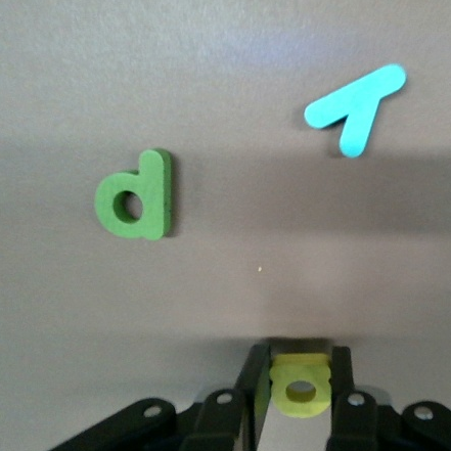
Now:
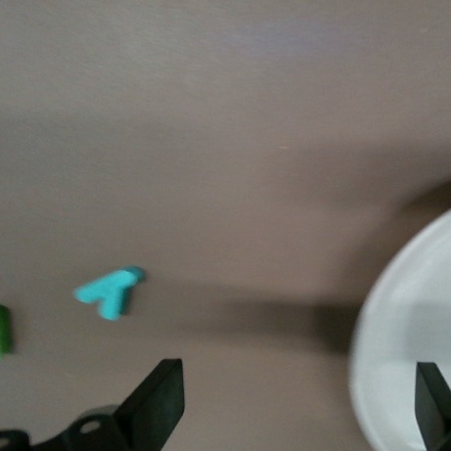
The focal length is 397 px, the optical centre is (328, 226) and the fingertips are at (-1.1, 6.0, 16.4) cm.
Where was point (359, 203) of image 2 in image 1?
out of view
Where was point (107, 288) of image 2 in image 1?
[359, 99]
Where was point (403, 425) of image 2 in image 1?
out of view
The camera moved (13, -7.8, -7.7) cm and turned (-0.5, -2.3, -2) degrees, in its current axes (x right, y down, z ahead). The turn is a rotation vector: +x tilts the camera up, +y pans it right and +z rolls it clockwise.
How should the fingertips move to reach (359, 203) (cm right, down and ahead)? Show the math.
In image 1: out of view, so can't triangulate
Estimated depth ≈ 19.7 cm
Right of the camera = (x - centre x) × depth / focal length = (359 - 328) × 19.7 / 397 = 1.5 cm
Down from the camera = (y - centre y) × depth / focal length = (203 - 226) × 19.7 / 397 = -1.1 cm
Offset = (right, down, depth) - fingertips = (1.5, -1.1, 19.7) - (-1.1, 6.0, 16.4) = (2.6, -7.1, 3.3) cm
Would closing now pinch that exact spot? no
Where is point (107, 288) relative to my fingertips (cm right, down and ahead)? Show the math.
In image 1: (359, 99)
Lens distortion: small
With the camera's turn undone = (359, 99) rotated by (0.5, 2.3, 2) degrees = (380, 96)
Parallax in x = 380 - 107 = 273 px
Pixels from centre = 380 - 328 = 52 px
Depth = (focal length × move right - pixels from centre × move ahead) / parallax = (397 × 13 - 52 × (-7.7)) / 273 = (5161 - (-400.4)) / 273 = 5561.4 / 273 = 20.4 cm
Right of the camera = (x - centre x) × depth / focal length = (107 - 328) × 20.4 / 397 = -11.4 cm
Down from the camera = (y - centre y) × depth / focal length = (288 - 226) × 20.4 / 397 = 3.2 cm
Offset = (right, down, depth) - fingertips = (-11.4, 3.2, 20.4) - (-1.1, 6.0, 16.4) = (-10.3, -2.8, 4.0) cm
Would closing now pinch that exact spot? no
